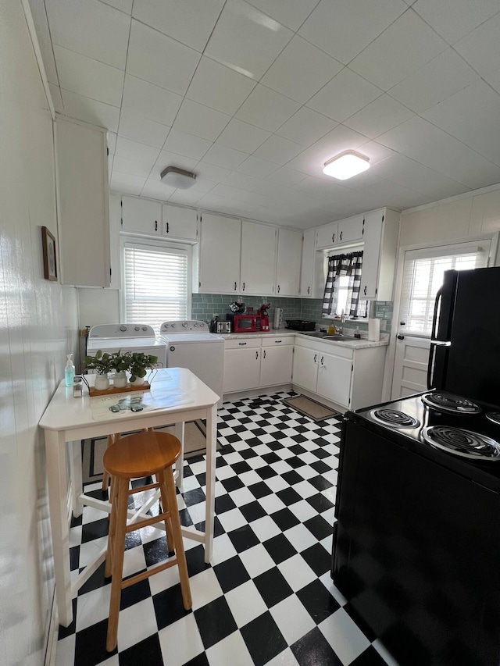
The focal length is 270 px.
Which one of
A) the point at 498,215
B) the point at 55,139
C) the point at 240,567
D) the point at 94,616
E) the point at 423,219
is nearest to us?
the point at 94,616

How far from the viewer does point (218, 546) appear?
150 cm

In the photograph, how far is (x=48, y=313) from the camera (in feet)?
4.39

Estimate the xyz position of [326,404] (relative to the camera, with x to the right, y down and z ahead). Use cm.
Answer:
(100, 92, 354)

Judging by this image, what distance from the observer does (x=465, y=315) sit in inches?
74.1

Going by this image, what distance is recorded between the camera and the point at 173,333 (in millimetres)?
3498

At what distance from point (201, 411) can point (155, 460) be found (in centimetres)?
29

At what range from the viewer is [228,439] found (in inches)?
104

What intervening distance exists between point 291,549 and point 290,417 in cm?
174

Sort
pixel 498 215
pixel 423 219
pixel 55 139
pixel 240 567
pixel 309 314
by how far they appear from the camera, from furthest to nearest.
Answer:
pixel 309 314 > pixel 423 219 > pixel 498 215 > pixel 55 139 > pixel 240 567

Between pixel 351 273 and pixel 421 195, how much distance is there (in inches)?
49.1

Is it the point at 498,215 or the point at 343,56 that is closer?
the point at 343,56

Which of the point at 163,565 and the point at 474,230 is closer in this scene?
the point at 163,565

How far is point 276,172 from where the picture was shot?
2438 mm

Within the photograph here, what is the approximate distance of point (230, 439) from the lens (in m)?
2.67

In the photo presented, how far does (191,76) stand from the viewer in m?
1.41

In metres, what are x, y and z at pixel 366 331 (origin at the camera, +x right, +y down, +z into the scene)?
(1.55, -0.02, 3.64)

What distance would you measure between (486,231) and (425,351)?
1270mm

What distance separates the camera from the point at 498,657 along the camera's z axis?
2.41ft

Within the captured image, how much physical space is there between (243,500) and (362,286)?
2730mm

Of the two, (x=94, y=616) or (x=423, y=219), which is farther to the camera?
(x=423, y=219)

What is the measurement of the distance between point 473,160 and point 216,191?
87.6 inches

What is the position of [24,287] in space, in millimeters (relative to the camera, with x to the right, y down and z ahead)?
(-756, -152, 917)
